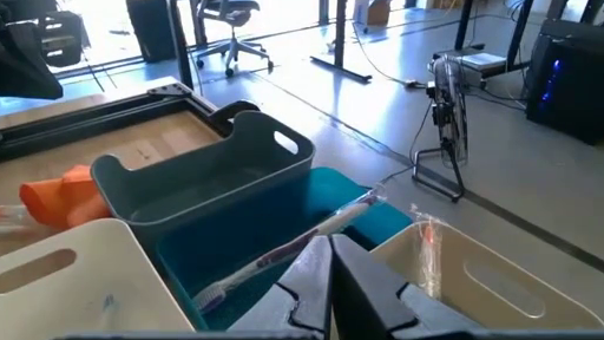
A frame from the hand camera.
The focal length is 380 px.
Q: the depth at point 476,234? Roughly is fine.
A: 5 feet.
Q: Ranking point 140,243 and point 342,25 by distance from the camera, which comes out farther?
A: Point 342,25.
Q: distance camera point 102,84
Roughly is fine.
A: 10 feet.
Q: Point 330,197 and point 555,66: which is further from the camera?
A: Point 555,66.
